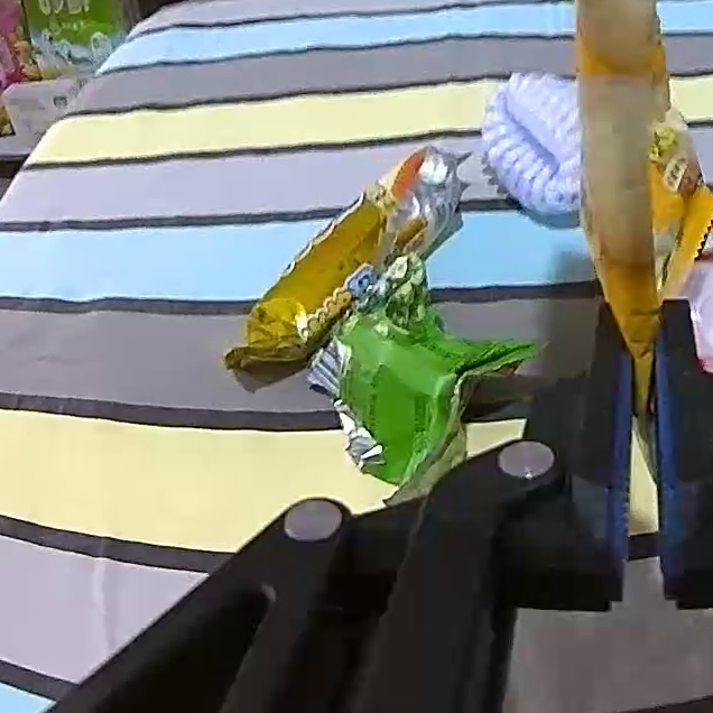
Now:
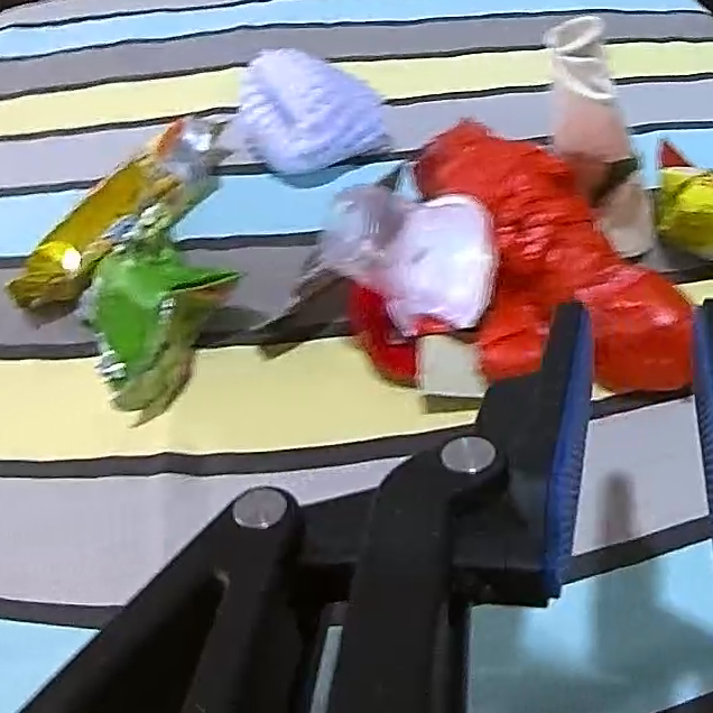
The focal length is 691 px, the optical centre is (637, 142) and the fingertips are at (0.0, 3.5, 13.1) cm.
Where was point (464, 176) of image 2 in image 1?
out of view
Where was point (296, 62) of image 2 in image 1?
[551, 89]
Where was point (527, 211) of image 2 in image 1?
out of view
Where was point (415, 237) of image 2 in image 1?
out of view
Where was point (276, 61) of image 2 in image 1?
[526, 87]
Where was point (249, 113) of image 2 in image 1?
[495, 145]
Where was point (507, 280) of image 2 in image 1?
out of view
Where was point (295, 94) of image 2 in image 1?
[550, 126]
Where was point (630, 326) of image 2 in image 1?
out of view
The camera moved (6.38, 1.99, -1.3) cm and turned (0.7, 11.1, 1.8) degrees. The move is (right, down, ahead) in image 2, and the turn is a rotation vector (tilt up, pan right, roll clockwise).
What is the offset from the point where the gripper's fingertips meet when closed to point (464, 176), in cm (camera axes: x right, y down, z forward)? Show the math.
Same point in image 1: out of view, so can't triangulate
Depth ≈ 22.2 cm
Right of the camera = (x - centre x) × depth / focal length = (464 - 637) × 22.2 / 691 = -5.6 cm
Down from the camera = (y - centre y) × depth / focal length = (176 - 142) × 22.2 / 691 = 1.1 cm
From the fingertips = (right, down, depth) - fingertips = (-5.6, 1.1, 22.2) - (0.0, 3.5, 13.1) = (-5.6, -2.4, 9.1) cm
Between the fingers? no
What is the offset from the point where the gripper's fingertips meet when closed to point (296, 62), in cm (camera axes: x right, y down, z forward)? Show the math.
Same point in image 1: (551, 89)
Lens distortion: too large to triangulate
Depth ≈ 27.7 cm
Right of the camera ≈ -15.1 cm
Down from the camera ≈ -3.5 cm
From the fingertips = (right, down, depth) - fingertips = (-15.1, -3.5, 27.7) - (0.0, 3.5, 13.1) = (-15.1, -7.0, 14.6) cm
Between the fingers? no
